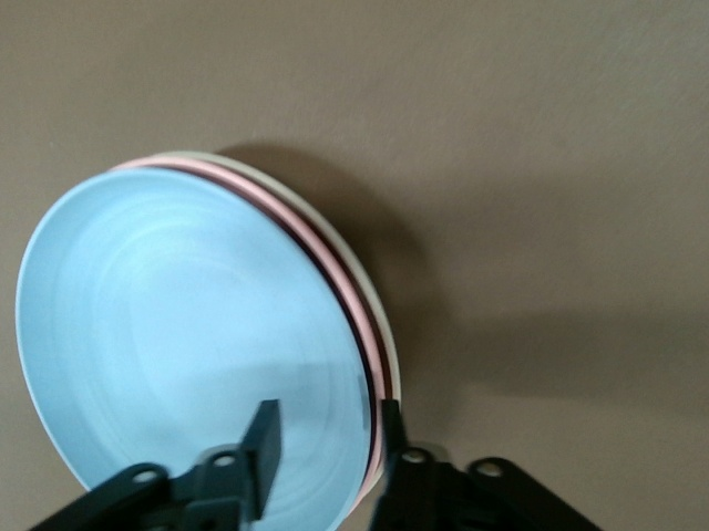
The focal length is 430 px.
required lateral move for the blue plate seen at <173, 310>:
left
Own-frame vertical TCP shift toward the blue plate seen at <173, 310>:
up
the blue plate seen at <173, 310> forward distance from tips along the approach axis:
5.3 cm
